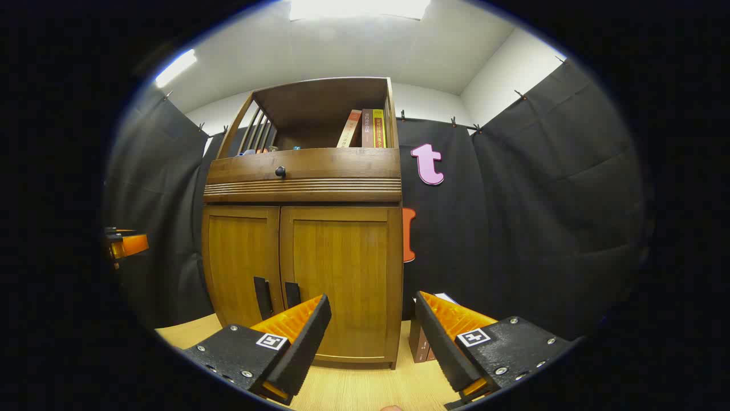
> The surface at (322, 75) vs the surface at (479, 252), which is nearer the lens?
The surface at (479, 252)
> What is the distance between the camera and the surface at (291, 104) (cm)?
Approx. 67.9 centimetres
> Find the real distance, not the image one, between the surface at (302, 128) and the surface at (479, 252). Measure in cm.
Approx. 129.9 centimetres
